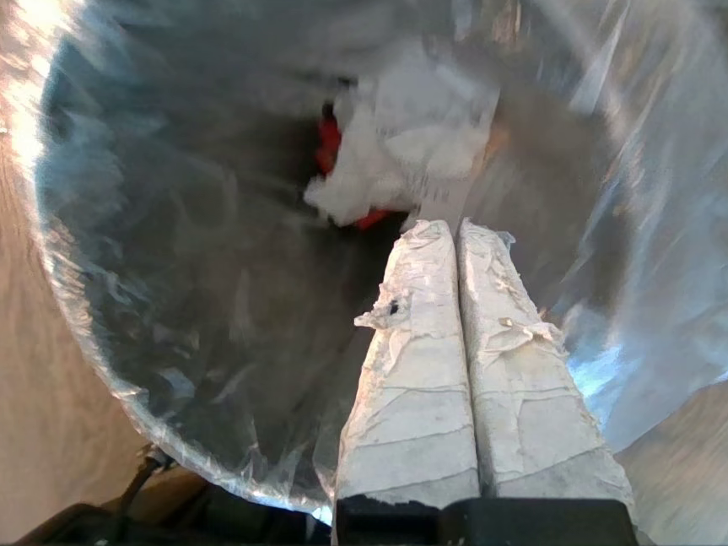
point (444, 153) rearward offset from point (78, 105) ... 16.6 cm
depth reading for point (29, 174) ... 18.3 cm
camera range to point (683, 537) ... 48.0 cm
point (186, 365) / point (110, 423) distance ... 51.8 cm
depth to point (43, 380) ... 68.2 cm
